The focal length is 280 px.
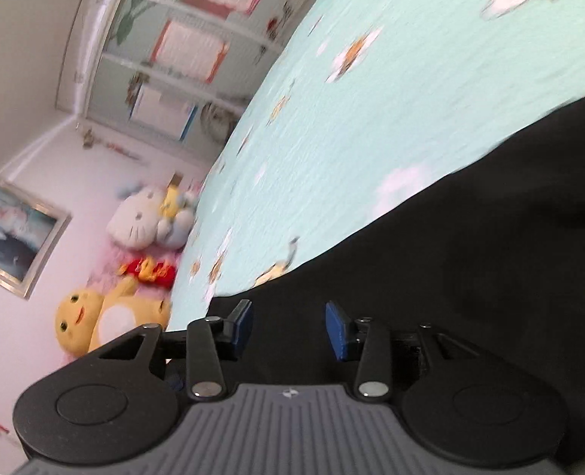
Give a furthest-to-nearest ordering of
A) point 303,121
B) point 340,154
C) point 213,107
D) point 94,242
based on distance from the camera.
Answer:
point 213,107, point 94,242, point 303,121, point 340,154

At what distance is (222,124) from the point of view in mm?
2471

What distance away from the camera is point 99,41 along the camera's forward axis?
5.410 ft

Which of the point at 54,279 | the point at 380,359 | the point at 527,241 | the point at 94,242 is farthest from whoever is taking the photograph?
the point at 94,242

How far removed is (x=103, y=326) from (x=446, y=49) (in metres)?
1.410

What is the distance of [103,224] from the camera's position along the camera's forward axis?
1.726 metres

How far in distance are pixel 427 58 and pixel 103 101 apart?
3.008m

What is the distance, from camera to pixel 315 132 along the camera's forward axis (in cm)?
38.6

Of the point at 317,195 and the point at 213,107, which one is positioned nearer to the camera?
the point at 317,195

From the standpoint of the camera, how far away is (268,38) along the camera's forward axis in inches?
74.70

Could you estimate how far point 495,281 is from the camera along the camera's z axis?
0.102 meters

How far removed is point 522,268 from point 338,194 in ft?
0.624

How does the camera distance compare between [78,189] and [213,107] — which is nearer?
[78,189]

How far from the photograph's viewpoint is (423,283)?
0.461ft

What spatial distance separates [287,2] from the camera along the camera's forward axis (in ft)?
5.420

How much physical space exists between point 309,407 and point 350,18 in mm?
654

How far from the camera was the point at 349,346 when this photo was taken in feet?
0.304

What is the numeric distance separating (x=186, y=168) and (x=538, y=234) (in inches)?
111.76

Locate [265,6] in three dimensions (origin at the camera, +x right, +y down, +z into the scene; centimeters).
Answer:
(-21.3, -181.3, 167.7)

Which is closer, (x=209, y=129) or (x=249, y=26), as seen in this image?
(x=249, y=26)

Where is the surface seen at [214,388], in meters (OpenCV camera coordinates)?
(-0.018, 0.035, 0.057)

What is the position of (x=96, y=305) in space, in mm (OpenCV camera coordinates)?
(-928, 319, 1087)

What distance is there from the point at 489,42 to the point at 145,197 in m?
1.836
